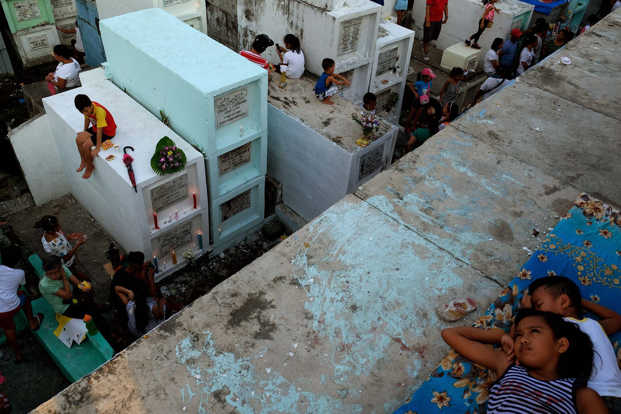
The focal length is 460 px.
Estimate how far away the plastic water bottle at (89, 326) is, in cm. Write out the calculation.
Opposite edges: (85, 314), (94, 335)
Physical size ≈ 25.9 cm
Size in the image = √((94 - 85)² + (335 - 314)²) = 23 px
Distance = focal length · physical size / size in the image = 460 · 25.9 / 23 = 518.0 cm
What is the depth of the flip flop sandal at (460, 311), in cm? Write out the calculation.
Opposite edges: (440, 318), (473, 299)
Physical size ≈ 28.5 cm
Size in the image = √((473 - 440)² + (318 - 299)²) = 38 px
Distance = focal length · physical size / size in the image = 460 · 28.5 / 38 = 345.0 cm
